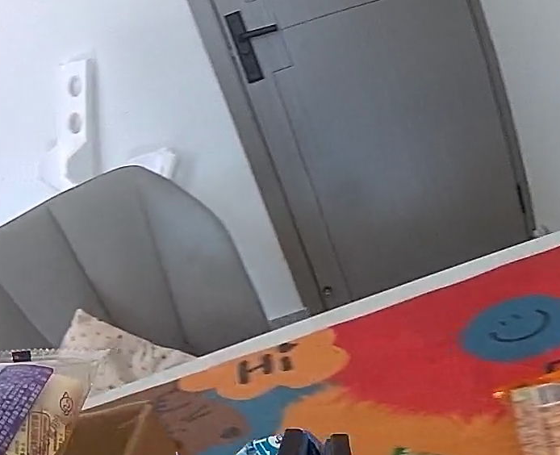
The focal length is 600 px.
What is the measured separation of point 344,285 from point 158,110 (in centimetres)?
85.5

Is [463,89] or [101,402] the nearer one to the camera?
[101,402]

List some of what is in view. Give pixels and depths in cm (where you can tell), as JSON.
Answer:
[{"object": "grey chair", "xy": [111, 269], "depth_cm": 98.6}, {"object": "small blue-and-white snack packet", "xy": [254, 452]}, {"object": "box", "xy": [121, 445]}, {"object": "yellow cracker packet", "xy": [552, 434], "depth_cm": 28.1}]

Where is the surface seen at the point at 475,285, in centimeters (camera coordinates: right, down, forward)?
(17.3, 4.9, 51.5)

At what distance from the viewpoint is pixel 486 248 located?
2.042 m

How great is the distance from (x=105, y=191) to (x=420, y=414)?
77.1 centimetres

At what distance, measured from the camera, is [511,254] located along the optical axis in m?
0.546

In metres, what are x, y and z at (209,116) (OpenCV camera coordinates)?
(-0.224, -0.354, 1.888)

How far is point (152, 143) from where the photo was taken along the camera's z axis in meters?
1.904

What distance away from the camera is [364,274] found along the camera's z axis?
2.057 meters

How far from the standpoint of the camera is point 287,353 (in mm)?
521

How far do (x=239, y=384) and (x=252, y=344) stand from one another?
70 mm

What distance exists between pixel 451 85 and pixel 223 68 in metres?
0.731

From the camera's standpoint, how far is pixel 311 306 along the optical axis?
81.61 inches

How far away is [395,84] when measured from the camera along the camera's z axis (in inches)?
73.82

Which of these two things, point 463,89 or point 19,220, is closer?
point 19,220

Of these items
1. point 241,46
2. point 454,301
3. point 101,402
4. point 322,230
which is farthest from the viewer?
point 322,230

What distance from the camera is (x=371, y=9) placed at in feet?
5.926
